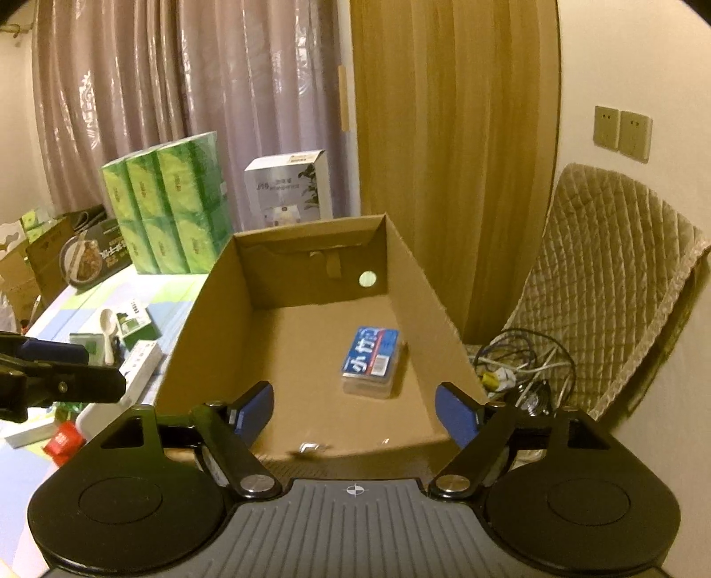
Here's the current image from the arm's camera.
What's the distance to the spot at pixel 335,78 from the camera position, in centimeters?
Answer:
122.2cm
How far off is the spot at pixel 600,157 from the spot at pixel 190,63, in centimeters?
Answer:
161.2cm
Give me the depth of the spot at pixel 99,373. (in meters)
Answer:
0.122m
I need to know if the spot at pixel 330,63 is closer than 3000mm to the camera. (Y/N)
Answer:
Y
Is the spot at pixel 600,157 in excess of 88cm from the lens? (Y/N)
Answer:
N
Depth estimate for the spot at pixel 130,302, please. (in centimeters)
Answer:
49.2cm
